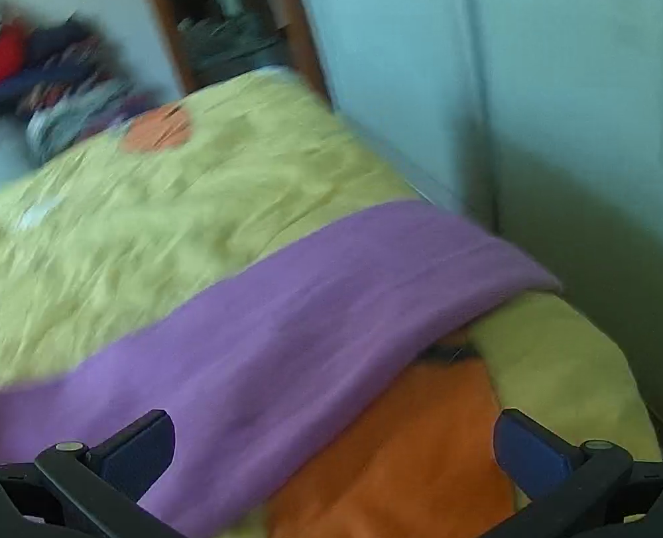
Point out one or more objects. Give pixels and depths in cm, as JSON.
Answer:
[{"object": "white wardrobe", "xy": [639, 87], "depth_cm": 34.3}]

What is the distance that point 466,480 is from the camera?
133 millimetres

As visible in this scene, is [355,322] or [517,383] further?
[355,322]

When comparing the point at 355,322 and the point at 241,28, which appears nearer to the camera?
the point at 355,322

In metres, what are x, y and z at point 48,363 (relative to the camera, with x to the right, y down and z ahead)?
(-0.154, 0.049, 0.236)

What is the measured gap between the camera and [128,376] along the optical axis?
8.08 inches

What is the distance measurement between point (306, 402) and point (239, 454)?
30mm

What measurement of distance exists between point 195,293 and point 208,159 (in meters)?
0.170

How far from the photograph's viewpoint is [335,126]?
0.357m

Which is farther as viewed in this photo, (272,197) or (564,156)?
(564,156)

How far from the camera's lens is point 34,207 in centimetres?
44.9

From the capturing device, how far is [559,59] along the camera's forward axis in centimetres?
42.5

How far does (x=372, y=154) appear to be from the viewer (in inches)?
12.11

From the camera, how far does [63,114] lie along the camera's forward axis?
1678 millimetres

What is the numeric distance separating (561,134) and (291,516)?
0.480 m

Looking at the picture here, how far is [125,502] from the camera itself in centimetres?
6.7

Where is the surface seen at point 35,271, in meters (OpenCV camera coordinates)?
(-0.223, -0.001, 0.327)

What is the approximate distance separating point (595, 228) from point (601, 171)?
2.71 inches
